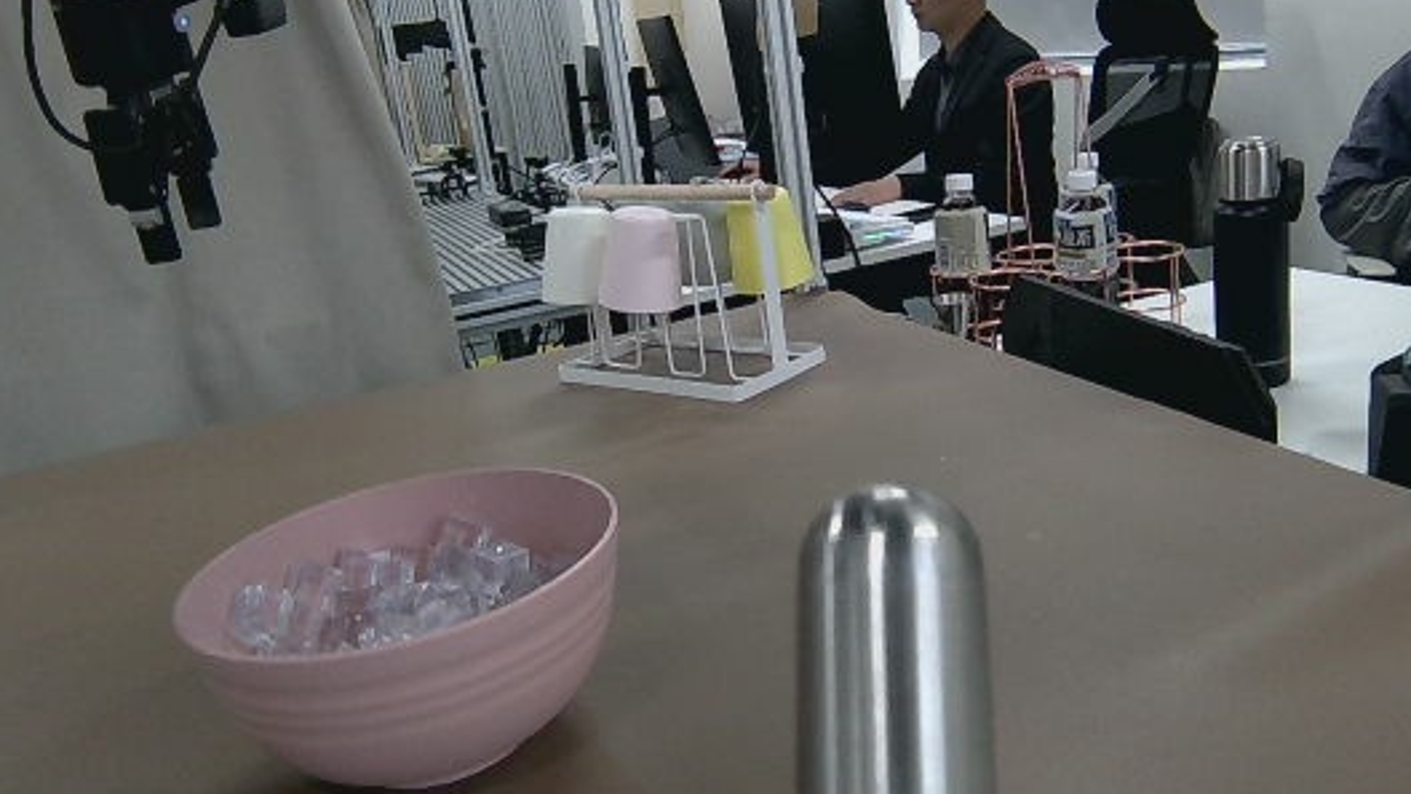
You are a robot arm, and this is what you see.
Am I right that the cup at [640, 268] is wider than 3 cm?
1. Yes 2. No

1.

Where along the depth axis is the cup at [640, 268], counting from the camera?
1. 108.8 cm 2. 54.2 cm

1.

